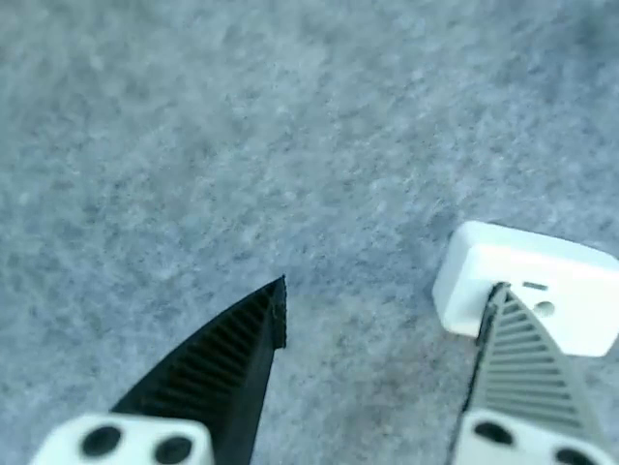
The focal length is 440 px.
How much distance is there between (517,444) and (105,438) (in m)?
0.067

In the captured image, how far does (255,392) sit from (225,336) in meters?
0.015

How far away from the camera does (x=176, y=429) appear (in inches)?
2.93

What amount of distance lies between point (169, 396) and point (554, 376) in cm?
7.5

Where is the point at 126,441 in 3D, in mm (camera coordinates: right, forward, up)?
(-30, 72, -34)

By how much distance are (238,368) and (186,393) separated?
0.012 metres

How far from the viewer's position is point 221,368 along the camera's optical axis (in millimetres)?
95

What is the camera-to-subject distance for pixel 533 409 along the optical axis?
76 millimetres

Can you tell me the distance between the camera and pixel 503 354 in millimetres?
90

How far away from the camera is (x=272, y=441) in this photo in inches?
6.46

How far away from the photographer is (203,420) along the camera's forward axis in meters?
0.082

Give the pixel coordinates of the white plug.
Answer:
(543, 275)

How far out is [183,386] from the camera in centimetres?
9.0

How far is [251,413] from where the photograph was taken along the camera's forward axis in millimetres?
99

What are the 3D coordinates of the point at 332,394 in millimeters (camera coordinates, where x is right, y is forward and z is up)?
(8, 157, -58)
